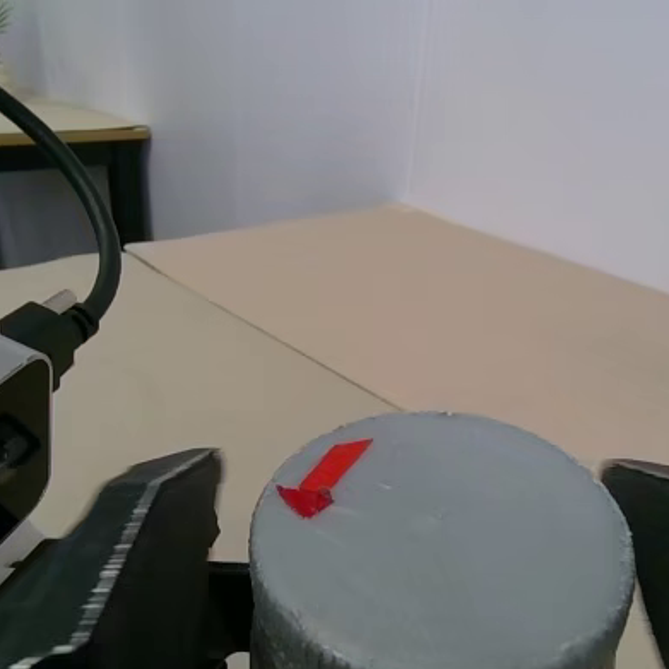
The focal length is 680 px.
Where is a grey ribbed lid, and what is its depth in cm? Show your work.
Position in the image: (450, 603)
Opposite edges: (252, 574), (632, 574)
Apparent span = 632 − 252 = 380 px
Actual span ≈ 4.3 cm
Depth = focal length × actual span / apparent span = 680 × 4.3 / 380 = 7.7 cm
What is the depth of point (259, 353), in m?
0.498
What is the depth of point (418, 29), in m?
0.819
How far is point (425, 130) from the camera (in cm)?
85.5
